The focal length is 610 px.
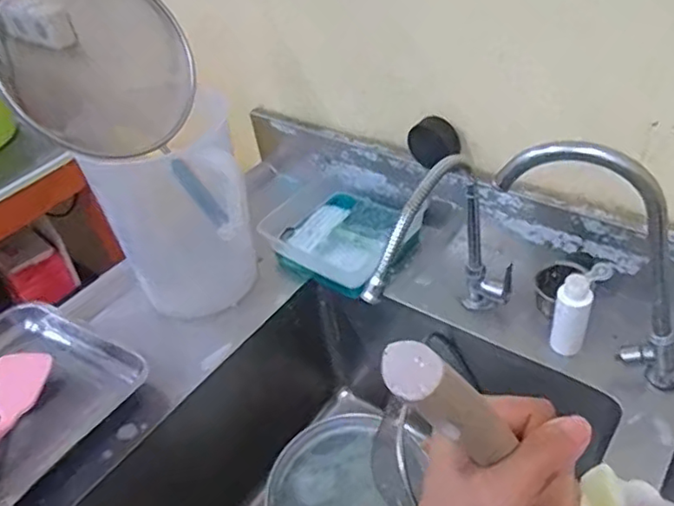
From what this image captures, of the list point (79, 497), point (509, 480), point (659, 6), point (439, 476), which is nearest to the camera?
point (509, 480)

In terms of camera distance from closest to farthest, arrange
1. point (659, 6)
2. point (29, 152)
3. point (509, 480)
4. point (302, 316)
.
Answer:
point (509, 480) < point (659, 6) < point (302, 316) < point (29, 152)

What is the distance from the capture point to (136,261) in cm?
82.1

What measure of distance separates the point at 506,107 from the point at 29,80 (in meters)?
1.119

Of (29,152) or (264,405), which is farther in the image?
(29,152)

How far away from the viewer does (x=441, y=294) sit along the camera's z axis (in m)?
0.843

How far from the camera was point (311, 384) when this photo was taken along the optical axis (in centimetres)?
102.5

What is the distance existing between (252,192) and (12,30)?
621mm

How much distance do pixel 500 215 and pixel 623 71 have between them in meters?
0.251

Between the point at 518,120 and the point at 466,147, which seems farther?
the point at 466,147

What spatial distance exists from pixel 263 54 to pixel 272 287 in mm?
425

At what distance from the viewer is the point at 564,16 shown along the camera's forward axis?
64.4cm

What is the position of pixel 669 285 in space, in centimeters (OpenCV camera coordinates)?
(41.5, 4.0, 74.5)

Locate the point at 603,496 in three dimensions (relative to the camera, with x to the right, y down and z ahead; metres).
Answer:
(0.145, 0.133, 0.327)

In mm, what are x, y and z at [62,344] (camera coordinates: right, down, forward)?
(-366, 122, 835)

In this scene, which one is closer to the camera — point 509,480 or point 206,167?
point 509,480

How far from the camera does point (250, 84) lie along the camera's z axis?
1103 millimetres

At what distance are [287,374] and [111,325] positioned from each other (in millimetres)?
270

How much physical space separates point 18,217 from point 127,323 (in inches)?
17.88

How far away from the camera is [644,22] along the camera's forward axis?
0.613 metres

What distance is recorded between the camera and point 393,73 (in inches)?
35.22

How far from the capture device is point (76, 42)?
131.8 centimetres

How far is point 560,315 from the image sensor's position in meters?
0.724
